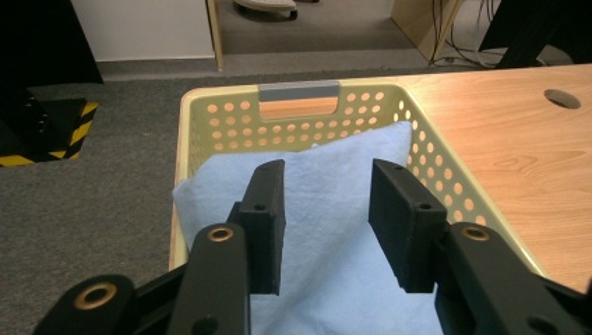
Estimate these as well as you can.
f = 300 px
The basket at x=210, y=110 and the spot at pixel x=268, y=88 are 6 cm apart.
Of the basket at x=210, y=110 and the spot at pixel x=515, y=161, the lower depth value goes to the basket at x=210, y=110.
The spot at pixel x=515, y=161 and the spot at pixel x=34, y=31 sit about 159 cm from each other.
